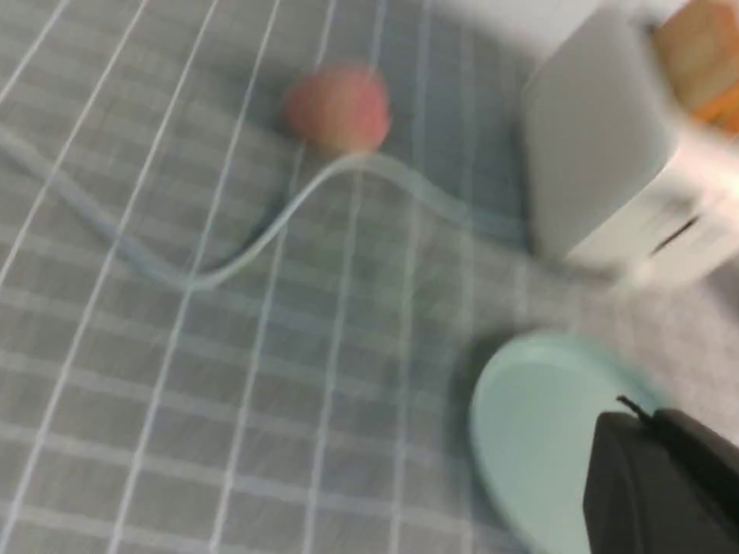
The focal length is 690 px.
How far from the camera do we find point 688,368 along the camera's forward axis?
537 mm

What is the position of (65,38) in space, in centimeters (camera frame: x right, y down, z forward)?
(-18.5, -14.6, 42.9)

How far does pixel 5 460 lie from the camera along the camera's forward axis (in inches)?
12.74

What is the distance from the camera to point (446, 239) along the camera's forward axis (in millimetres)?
485

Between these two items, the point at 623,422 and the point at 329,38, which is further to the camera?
the point at 329,38

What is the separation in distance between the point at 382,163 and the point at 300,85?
0.076 m

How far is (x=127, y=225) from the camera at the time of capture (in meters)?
0.391

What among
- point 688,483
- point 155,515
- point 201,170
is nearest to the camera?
point 688,483

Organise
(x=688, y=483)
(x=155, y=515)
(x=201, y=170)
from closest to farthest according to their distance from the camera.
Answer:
(x=688, y=483) < (x=155, y=515) < (x=201, y=170)

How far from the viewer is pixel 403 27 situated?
0.563 m

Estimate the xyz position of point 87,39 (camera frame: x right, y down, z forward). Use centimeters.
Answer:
(-17.4, -14.7, 43.4)

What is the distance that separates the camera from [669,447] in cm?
10.1

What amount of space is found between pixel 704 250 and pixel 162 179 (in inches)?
15.45

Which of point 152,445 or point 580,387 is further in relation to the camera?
point 580,387

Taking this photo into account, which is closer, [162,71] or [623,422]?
[623,422]

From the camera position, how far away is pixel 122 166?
0.406 meters

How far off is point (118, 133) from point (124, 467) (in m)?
0.195

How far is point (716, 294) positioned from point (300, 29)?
1.318 feet

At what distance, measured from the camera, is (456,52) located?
57.8cm

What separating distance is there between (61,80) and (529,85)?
0.371 metres

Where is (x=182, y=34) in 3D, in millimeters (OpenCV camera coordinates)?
(-124, -161, 465)

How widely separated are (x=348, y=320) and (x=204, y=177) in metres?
0.123

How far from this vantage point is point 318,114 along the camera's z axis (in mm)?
459
